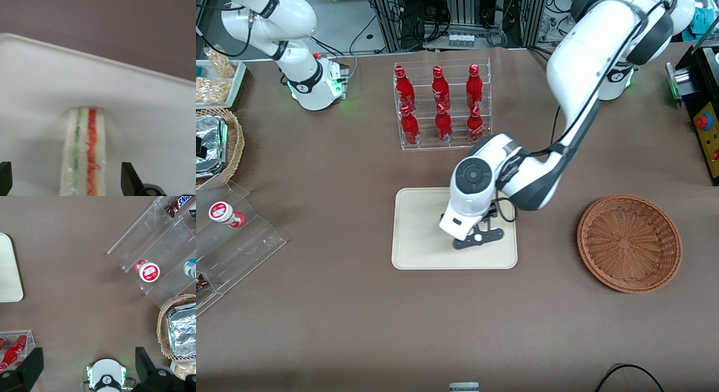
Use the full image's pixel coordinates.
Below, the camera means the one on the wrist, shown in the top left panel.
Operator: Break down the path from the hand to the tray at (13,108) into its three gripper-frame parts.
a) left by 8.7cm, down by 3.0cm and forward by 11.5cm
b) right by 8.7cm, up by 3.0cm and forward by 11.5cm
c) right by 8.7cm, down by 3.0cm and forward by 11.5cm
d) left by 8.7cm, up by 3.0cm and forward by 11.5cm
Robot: d)
